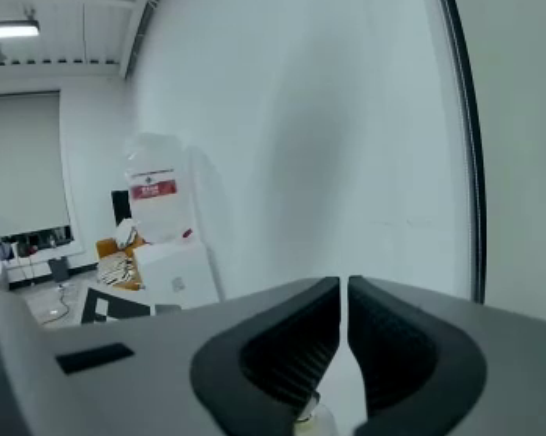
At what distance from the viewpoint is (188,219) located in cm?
103.8

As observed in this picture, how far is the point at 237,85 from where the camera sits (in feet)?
2.105

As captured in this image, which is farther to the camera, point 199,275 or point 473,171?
point 199,275

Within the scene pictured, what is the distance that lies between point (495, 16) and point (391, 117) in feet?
0.964

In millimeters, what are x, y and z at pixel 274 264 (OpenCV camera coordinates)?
(3, 133, 695)

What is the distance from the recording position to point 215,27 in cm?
69.8

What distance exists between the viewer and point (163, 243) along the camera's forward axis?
3.322 ft

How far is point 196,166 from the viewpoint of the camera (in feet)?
3.410

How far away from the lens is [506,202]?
0.294m

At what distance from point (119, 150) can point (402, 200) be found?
3691mm

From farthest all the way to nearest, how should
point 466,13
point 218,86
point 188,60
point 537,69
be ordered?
point 188,60 > point 218,86 > point 466,13 > point 537,69

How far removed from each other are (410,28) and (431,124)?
15.4cm

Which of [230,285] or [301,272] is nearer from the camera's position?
[301,272]

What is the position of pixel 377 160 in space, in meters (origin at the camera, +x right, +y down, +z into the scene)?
(0.170, -0.092, 0.352)

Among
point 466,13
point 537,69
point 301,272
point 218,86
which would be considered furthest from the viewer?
point 218,86

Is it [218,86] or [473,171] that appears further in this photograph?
[218,86]

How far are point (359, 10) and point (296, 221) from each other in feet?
1.518

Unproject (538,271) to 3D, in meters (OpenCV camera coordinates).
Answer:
(0.472, 0.136, 0.272)

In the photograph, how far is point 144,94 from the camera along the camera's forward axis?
1.985 metres

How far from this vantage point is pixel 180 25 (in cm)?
100.8

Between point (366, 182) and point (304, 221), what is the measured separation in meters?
0.196

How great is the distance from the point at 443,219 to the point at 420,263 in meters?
0.090

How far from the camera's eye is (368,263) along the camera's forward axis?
0.429 meters
